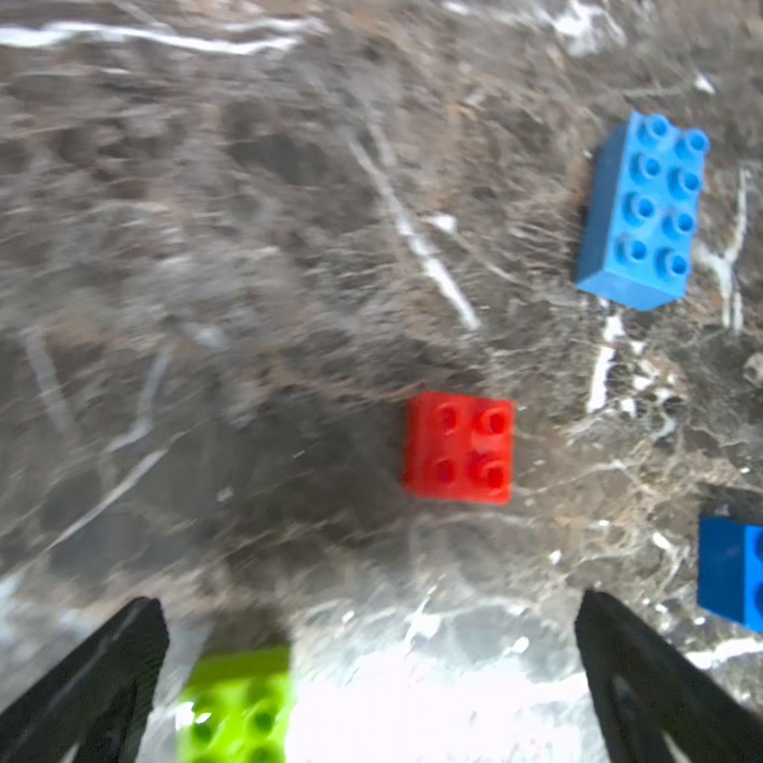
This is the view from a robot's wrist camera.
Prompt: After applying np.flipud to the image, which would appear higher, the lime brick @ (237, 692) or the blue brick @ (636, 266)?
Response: The lime brick

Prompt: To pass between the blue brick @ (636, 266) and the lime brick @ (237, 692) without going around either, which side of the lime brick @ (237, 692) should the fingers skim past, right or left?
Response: Right

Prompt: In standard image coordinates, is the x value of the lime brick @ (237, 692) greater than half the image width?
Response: No

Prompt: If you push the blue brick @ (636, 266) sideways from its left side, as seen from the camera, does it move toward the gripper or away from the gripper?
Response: Away from the gripper

